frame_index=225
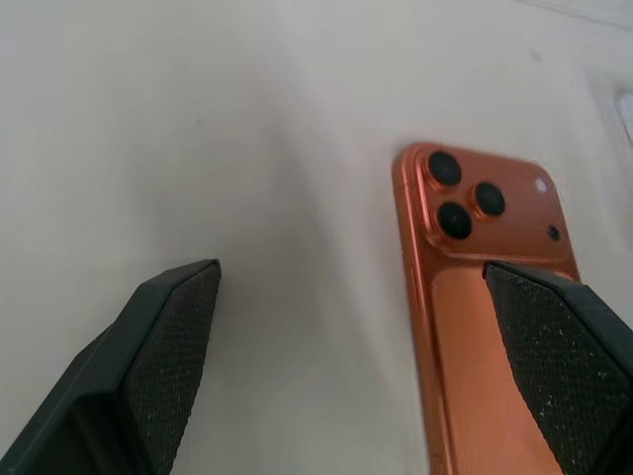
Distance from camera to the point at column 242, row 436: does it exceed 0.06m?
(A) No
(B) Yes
(B)
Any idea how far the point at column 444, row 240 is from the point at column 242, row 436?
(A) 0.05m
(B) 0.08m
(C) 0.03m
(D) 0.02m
(B)
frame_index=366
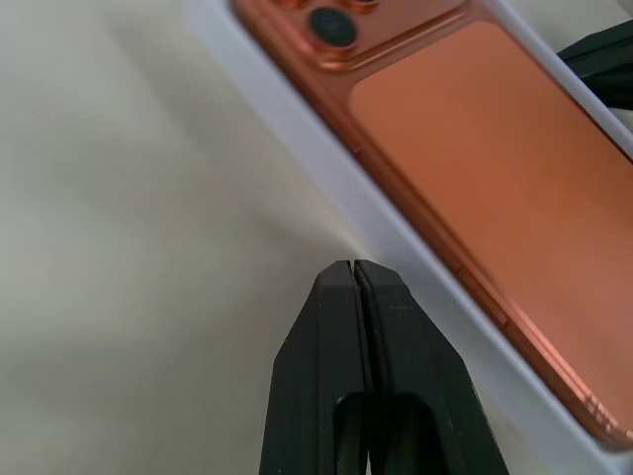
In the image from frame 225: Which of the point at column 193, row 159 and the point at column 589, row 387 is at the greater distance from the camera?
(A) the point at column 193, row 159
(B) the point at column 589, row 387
(A)
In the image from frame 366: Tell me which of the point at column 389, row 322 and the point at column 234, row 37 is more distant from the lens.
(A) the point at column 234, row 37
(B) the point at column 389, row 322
(A)
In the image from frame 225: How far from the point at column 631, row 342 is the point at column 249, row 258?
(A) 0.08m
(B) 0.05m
(A)
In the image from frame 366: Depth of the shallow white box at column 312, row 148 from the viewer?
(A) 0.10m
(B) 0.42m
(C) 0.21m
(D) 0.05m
(A)
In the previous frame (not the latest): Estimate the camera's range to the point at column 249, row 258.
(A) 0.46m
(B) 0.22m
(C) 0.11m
(C)
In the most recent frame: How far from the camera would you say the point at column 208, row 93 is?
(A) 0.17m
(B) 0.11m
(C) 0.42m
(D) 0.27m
(B)
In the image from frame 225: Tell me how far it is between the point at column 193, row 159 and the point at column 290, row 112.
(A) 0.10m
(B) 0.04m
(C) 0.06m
(B)
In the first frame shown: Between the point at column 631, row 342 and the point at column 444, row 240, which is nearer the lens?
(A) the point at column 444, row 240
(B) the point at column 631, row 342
(B)
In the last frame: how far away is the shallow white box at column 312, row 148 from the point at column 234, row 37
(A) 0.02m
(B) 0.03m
(B)
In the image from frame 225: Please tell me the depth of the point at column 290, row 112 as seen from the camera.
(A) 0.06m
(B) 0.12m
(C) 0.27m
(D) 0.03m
(B)
